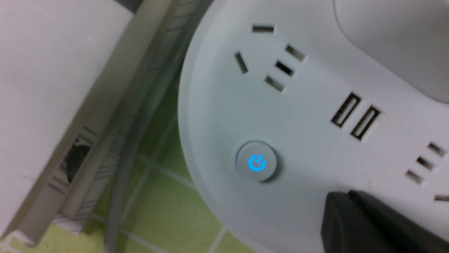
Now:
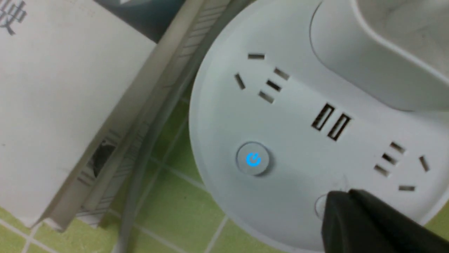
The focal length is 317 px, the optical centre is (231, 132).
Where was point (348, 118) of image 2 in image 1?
[377, 111]
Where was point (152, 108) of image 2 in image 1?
[135, 98]
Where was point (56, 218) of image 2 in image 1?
[26, 230]
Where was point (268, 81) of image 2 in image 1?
[277, 63]
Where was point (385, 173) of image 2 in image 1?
[418, 180]
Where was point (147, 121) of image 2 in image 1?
[131, 113]
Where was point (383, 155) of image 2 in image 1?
[418, 159]
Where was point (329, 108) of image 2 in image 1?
[354, 98]
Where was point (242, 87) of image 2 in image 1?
[244, 70]
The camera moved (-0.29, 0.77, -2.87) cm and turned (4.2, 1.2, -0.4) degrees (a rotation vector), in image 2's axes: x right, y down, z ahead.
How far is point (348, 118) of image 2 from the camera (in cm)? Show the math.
Match in image 1: (377, 111)
Lens distortion: small
Corrected for the turn = (377, 111) rotated by (-4.2, -1.2, 0.4) degrees = (369, 135)
Parallax in x = 369 - 348 = 21 px
Pixels from centre = 369 - 231 = 138 px
Depth = (focal length · move right - pixels from centre · move ahead) / parallax = (317 · (-0.29) - 138 · (-2.87)) / 21 = (-91.93 - (-396.06)) / 21 = 304.13 / 21 = 14.5 cm
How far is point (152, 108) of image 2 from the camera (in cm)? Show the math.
Match in image 1: (135, 98)
Lens distortion: small
Corrected for the turn = (135, 98) rotated by (-4.2, -1.2, 0.4) degrees = (128, 121)
Parallax in x = 128 - 152 = -24 px
Pixels from centre = 128 - 231 = -103 px
Depth = (focal length · move right - pixels from centre · move ahead) / parallax = (317 · (-0.29) - (-103) · (-2.87)) / (-24) = (-91.93 - 295.61) / (-24) = -387.54 / (-24) = 16.1 cm
